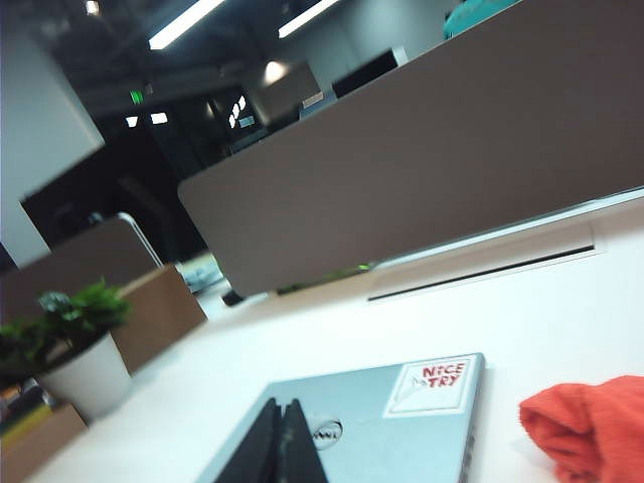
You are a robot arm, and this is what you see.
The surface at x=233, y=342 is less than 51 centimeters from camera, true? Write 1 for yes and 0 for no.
0
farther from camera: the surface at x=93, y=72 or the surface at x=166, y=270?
surface at x=93, y=72
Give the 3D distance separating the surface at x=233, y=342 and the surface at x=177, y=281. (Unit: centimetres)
29.2
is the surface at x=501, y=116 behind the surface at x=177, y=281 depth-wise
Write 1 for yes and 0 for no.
0
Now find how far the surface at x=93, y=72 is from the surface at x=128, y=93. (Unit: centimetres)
41.1
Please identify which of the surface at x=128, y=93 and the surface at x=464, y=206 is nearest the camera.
surface at x=464, y=206
